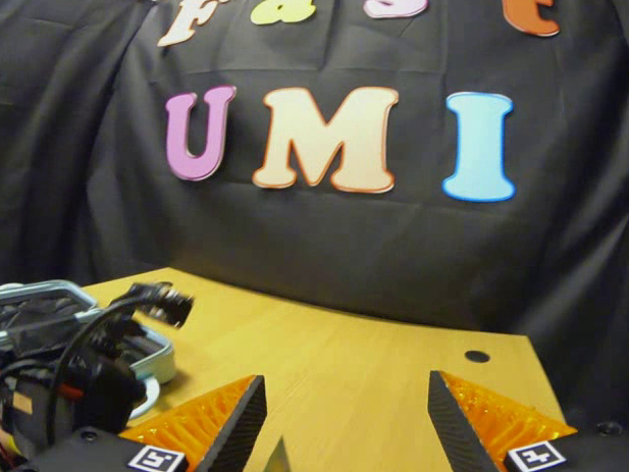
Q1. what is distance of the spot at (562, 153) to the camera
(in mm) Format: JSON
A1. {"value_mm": 624}

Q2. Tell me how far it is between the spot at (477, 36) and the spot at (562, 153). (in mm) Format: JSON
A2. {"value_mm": 438}

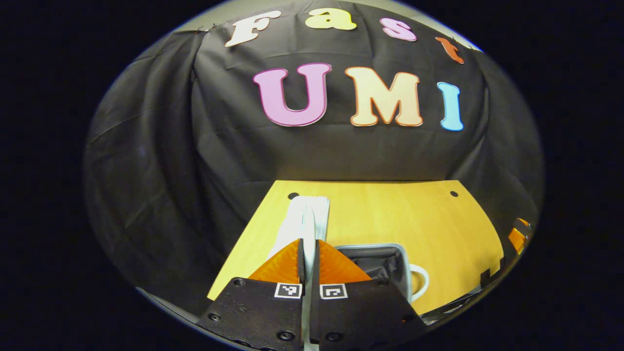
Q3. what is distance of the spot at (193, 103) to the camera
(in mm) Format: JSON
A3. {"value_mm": 552}

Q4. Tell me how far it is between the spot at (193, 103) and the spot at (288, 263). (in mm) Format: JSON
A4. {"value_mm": 936}

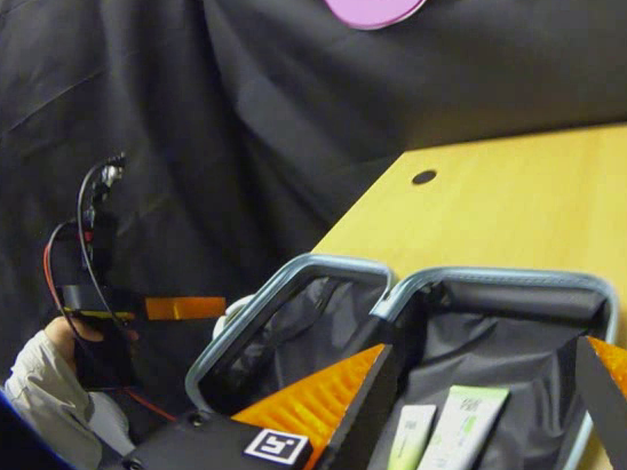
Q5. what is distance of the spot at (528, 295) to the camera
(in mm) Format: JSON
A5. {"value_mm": 301}

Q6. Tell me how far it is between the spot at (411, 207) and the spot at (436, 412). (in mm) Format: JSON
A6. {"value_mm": 436}

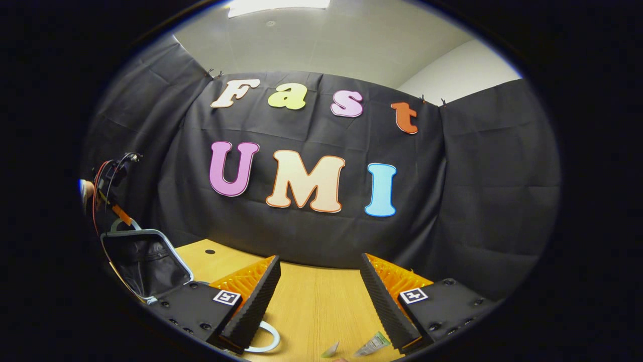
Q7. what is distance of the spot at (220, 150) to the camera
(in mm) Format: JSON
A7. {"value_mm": 721}

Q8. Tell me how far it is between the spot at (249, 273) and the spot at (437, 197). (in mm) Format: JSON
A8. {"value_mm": 1096}

